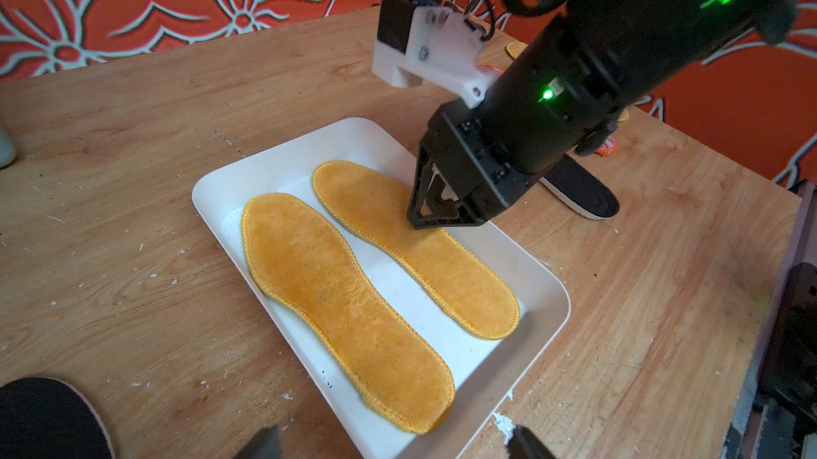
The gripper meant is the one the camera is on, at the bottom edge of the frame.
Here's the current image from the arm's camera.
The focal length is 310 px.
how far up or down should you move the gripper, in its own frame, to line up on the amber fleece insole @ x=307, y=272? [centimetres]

Move the gripper 3 centimetres down.

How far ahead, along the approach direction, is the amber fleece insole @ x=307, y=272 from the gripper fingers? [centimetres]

16 centimetres or so.

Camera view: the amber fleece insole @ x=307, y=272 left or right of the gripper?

Looks like left.

